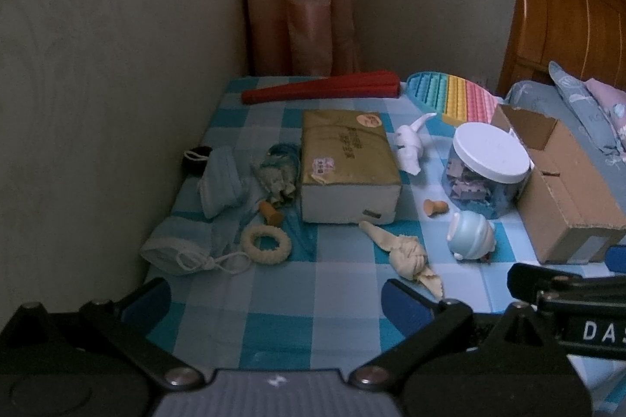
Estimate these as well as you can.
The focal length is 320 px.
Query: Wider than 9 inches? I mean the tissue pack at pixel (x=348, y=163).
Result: no
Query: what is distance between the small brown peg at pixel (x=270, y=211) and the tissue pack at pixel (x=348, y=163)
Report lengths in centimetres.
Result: It comes to 9 centimetres.
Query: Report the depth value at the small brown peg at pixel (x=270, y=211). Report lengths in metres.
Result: Depth: 0.32 metres.
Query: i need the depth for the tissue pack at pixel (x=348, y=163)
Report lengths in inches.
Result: About 12 inches.
